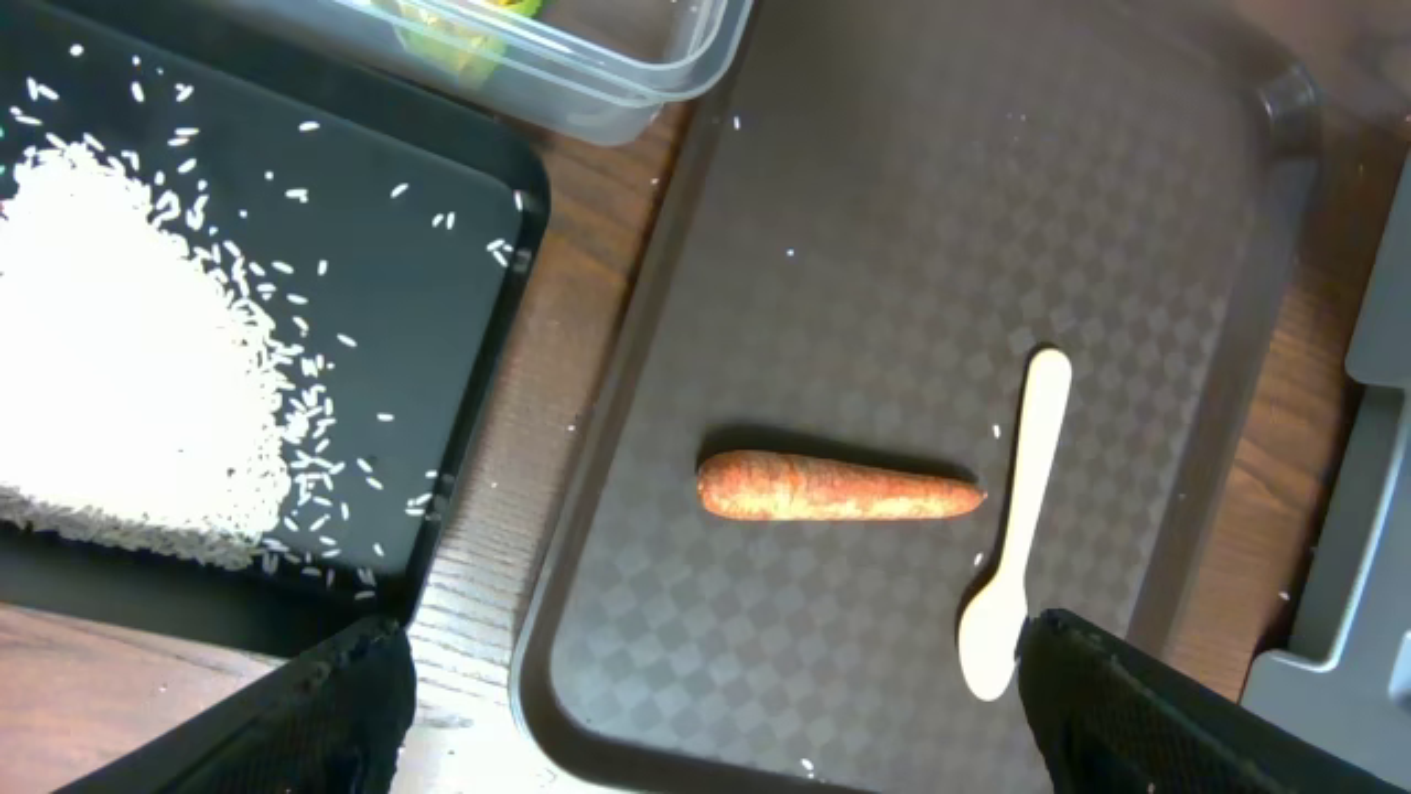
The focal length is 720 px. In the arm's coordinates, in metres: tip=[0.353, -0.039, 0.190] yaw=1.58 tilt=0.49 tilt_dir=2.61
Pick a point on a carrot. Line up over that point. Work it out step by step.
Carrot: pixel (757, 486)
Spot straight below the gripper: (576, 462)
Gap right in the image ≈ 0.069 m
Gap up in the image ≈ -0.008 m
Image right, in the arm's axes = (cos(yaw), sin(yaw)) = (cos(1.58), sin(1.58)) = (-0.009, 1.000)
Image up, in the arm's axes = (-sin(yaw), cos(yaw)) = (-1.000, -0.009)
Move = gap right · image right + gap up · image up = 0.069 · (-0.009, 1.000) + (-0.008) · (-1.000, -0.009) = (0.007, 0.069) m
New position = tip + move = (0.353, -0.039) + (0.007, 0.069) = (0.360, 0.030) m
Distance to move = √(0.007² + 0.069²) = 0.069 m
Lined up to begin with (within 0.02 m)? 0.069 ≥ 0.02, so no
